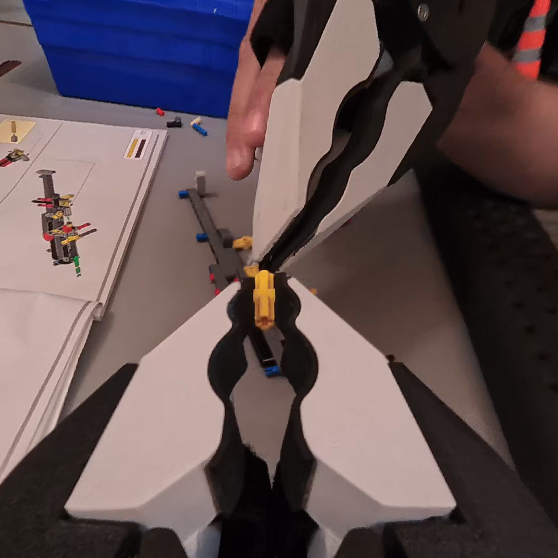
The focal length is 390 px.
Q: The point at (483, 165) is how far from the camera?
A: 35.4 cm.
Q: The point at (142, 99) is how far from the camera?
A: 48.3 cm.
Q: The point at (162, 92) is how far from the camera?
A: 47.5 cm.
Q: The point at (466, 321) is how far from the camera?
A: 27.9 cm.
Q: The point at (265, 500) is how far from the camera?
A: 16.7 cm.
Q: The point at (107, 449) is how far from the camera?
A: 6.9 cm.
